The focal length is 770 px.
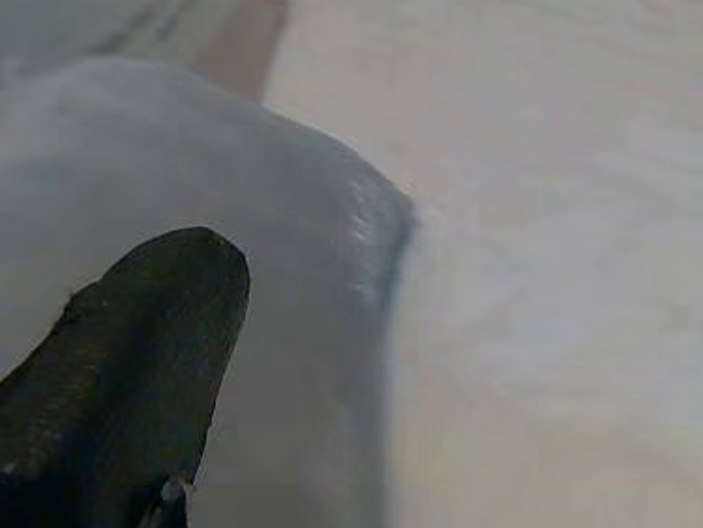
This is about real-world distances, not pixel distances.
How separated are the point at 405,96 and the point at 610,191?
9.12 inches

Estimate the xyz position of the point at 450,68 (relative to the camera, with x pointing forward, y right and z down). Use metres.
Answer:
(0.711, 0.095, -0.186)

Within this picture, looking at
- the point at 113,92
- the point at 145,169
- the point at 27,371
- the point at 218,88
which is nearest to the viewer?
the point at 27,371

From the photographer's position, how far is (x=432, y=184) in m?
0.556

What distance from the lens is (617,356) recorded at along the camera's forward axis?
0.396m

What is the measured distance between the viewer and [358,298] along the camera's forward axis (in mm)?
334

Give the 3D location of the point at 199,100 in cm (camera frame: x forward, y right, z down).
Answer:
(37.9, -7.3, -8.0)

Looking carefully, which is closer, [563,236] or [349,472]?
[349,472]

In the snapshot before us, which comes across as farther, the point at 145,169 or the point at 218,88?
the point at 218,88

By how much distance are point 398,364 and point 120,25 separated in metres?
0.324

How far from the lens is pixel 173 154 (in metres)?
0.327

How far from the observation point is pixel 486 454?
362 millimetres

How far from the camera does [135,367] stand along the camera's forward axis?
0.072m

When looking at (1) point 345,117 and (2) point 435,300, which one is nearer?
(2) point 435,300

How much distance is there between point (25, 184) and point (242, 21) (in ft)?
1.613

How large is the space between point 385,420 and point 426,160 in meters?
0.255

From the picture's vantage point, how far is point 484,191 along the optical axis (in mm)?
536

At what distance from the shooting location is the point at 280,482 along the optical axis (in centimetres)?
24.8

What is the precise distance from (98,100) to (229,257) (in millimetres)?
267

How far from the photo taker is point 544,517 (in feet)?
1.086

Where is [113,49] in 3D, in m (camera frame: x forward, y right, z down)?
(0.538, -0.164, -0.149)

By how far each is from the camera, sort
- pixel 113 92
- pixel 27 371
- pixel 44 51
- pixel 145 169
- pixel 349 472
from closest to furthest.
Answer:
pixel 27 371 < pixel 349 472 < pixel 145 169 < pixel 113 92 < pixel 44 51

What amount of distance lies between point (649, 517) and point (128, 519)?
0.994 feet
